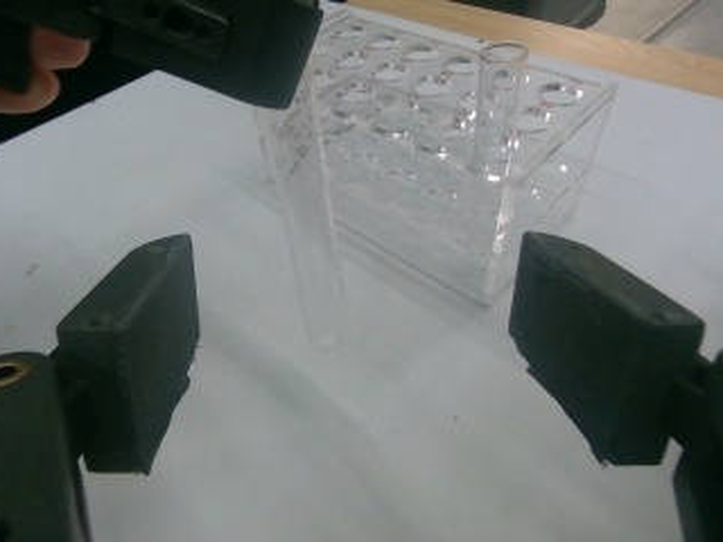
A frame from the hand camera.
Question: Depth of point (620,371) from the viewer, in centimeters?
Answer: 7.5 cm

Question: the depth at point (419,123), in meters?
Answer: 0.207 m

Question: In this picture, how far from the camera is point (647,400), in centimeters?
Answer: 7.5 cm

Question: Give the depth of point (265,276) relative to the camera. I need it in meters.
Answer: 0.247 m

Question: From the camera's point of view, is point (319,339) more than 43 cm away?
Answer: no

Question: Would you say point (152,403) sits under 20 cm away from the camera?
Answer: yes

